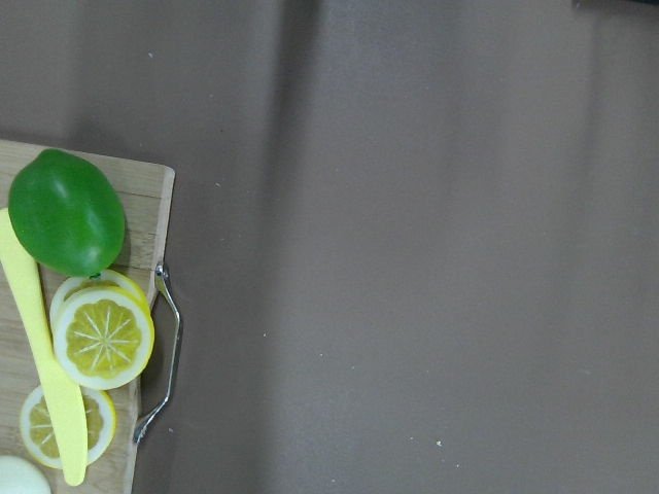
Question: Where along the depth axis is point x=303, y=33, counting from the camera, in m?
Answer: About 0.303m from the camera.

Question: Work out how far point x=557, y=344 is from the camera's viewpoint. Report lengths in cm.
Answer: It's about 31.5cm away.

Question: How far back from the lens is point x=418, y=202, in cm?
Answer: It's roughly 30.9cm from the lens.

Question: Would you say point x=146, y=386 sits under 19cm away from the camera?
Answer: no

